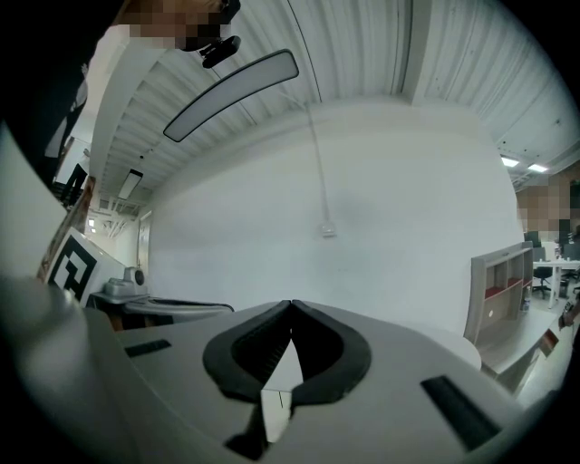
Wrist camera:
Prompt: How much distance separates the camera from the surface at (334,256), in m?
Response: 0.814 m.

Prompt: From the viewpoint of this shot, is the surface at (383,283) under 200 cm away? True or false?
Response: True.

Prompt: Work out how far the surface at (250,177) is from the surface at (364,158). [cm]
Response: 91.7 cm.

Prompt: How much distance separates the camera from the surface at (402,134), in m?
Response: 0.723 m.

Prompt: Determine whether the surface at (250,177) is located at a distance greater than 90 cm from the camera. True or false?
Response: True.

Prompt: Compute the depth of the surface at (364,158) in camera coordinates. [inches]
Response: 32.1 in.

